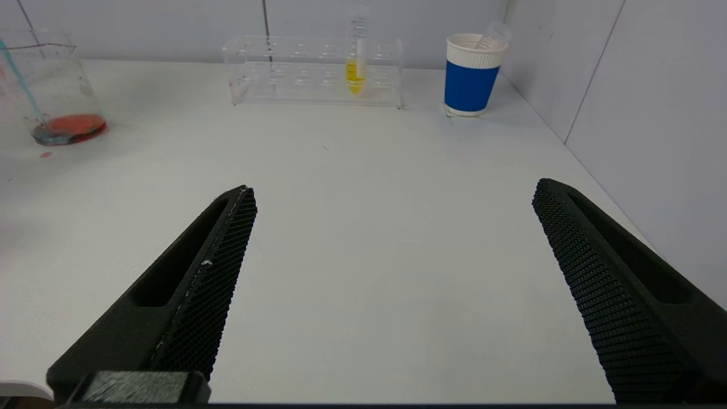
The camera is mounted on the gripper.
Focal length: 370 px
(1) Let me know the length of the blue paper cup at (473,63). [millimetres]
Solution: I make the blue paper cup at (473,63) about 111mm.
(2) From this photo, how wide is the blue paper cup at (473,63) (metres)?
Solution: Somewhere near 0.063m.
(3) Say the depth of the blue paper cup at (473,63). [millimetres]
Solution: Maybe 453mm.
